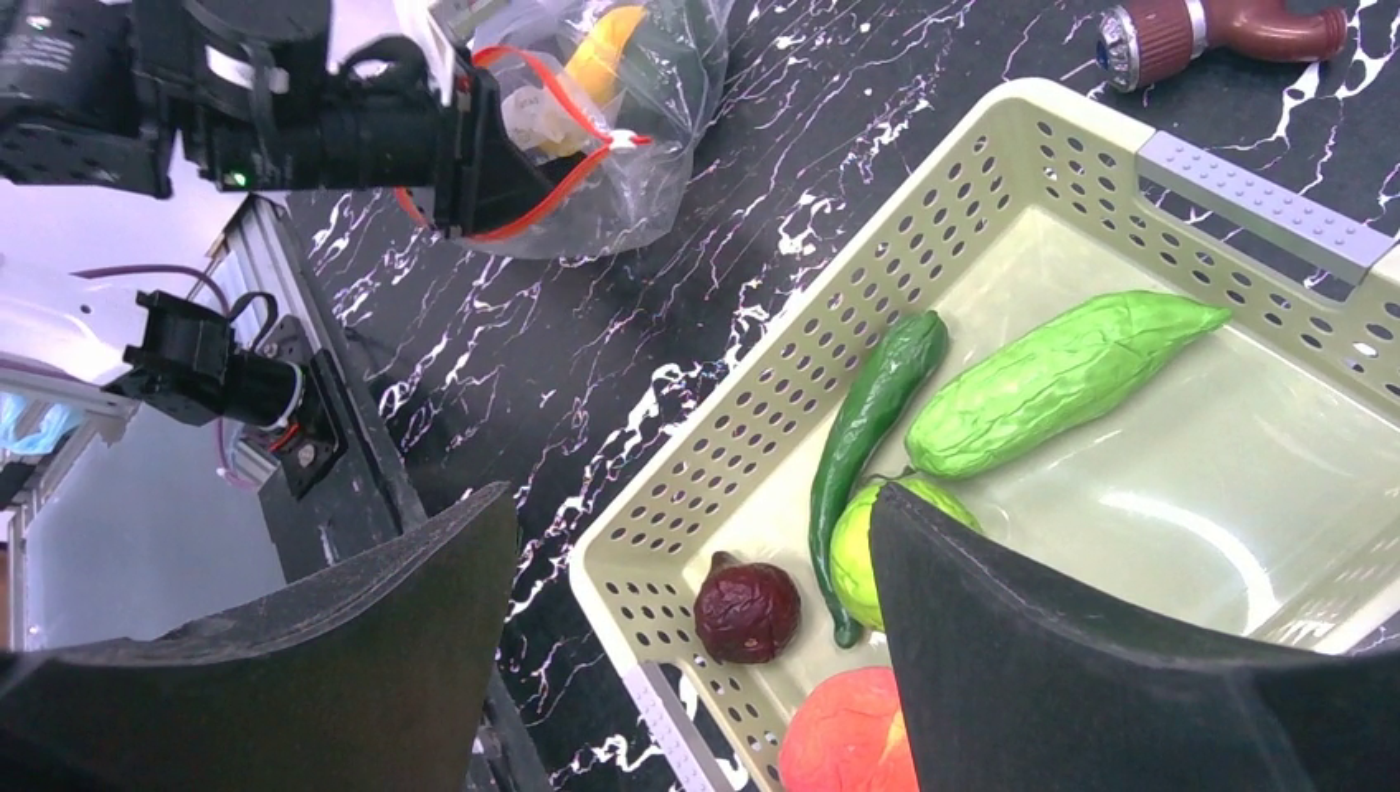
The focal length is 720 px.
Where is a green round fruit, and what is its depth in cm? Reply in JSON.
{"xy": [852, 570], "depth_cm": 29.0}
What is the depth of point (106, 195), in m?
0.75
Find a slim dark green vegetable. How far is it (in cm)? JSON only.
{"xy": [912, 350], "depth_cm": 33.4}
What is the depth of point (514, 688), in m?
0.44
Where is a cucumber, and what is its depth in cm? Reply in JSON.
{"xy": [1062, 375], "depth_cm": 28.4}
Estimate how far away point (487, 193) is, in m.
0.41
